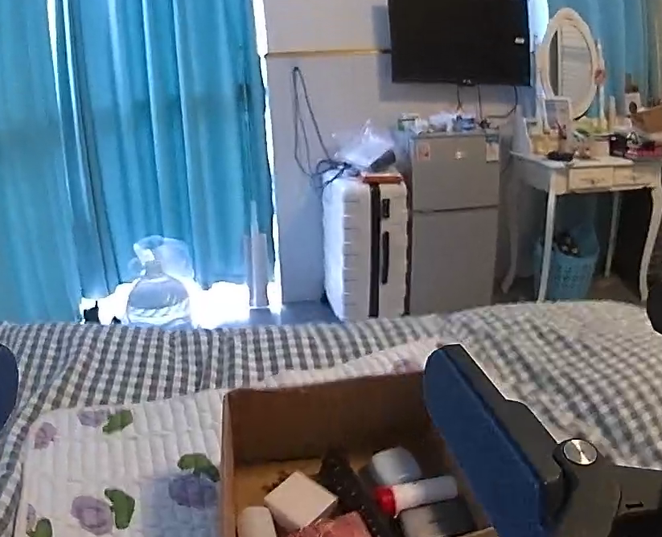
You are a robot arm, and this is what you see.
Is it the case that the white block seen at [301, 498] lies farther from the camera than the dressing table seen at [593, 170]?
No.

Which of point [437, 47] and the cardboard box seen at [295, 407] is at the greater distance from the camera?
Point [437, 47] is more distant.

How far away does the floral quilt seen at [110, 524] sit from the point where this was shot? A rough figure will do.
Close to 0.4 meters.

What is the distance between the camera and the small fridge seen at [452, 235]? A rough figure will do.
Looks like 2.0 meters.

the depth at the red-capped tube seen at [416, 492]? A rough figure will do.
Approximately 0.4 meters.

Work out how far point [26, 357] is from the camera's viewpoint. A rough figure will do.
The camera is 0.6 meters from point [26, 357].

